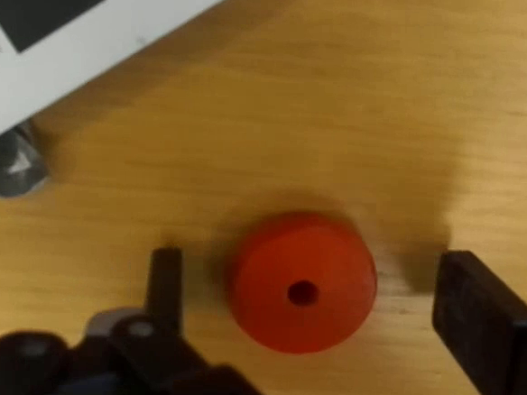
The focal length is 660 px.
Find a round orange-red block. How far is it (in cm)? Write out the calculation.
Pixel: (301, 261)
Edges: (226, 282), (376, 282)
Size in the image = 376 − 226 = 150 px
Physical size ≈ 3.6 cm
Distance = focal length × physical size ÷ size in the image = 660 × 3.6 ÷ 150 = 15.8 cm
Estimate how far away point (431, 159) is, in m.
0.16
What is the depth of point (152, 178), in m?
0.16
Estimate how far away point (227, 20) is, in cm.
14.4
